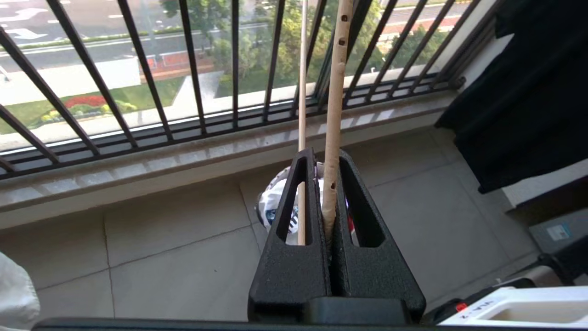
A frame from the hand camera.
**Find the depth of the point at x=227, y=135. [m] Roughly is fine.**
roughly 1.25 m

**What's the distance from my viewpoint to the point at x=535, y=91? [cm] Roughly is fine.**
roughly 83 cm

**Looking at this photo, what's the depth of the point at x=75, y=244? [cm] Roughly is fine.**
roughly 120 cm

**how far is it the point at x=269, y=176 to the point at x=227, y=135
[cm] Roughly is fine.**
roughly 34 cm

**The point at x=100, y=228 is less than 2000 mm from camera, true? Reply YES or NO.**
YES

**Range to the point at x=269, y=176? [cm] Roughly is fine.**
roughly 149 cm

